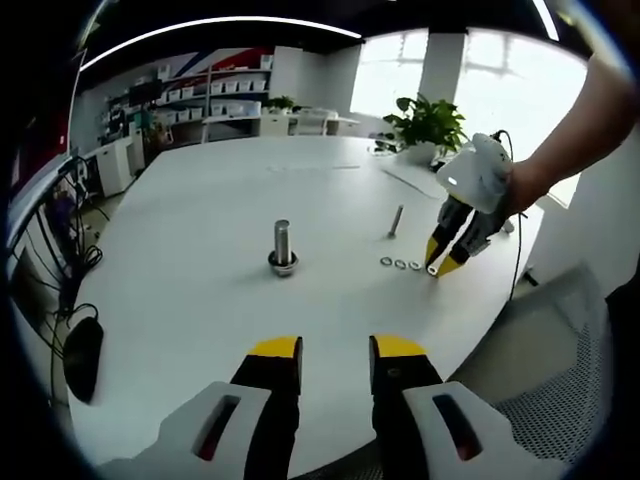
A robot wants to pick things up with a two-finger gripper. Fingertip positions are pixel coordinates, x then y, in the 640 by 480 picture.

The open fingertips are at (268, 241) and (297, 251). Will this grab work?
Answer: Yes

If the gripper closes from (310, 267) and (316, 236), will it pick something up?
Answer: No

